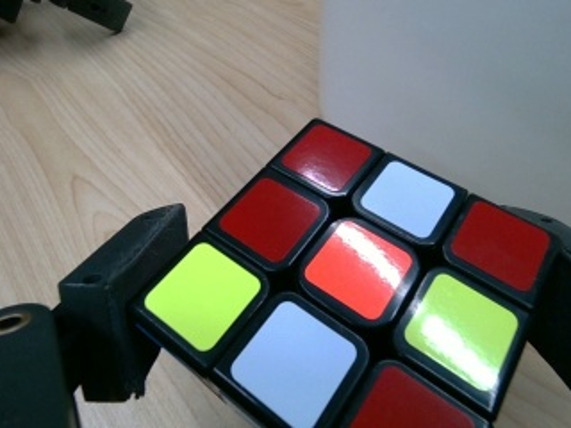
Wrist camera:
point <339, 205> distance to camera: 8.0 cm
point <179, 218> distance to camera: 9.1 cm
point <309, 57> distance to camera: 28.2 cm
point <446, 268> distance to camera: 6.9 cm
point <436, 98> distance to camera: 14.0 cm
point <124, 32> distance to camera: 30.7 cm
